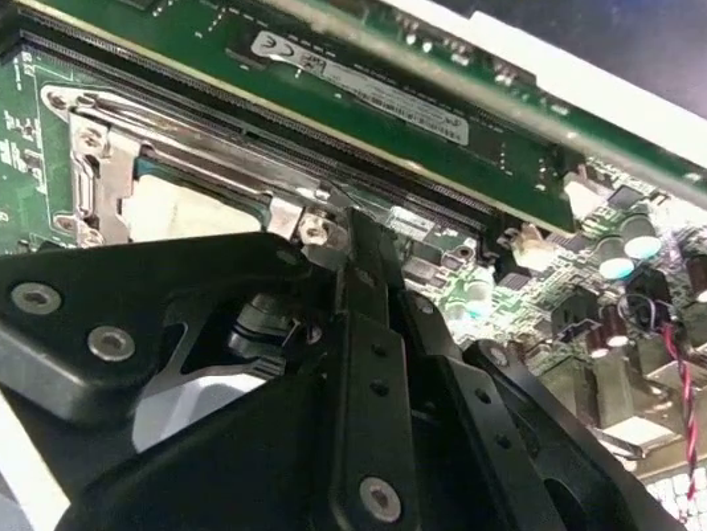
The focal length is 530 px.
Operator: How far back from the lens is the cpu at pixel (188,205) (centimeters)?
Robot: 15.7 centimeters
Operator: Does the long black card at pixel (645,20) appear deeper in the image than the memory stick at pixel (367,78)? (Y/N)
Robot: N
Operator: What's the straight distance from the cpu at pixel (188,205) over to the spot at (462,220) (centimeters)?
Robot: 8.1 centimeters
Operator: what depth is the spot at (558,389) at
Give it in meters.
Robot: 0.193 meters
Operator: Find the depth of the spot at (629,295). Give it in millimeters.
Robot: 154 millimeters
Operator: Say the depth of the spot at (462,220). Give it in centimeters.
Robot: 14.8 centimeters
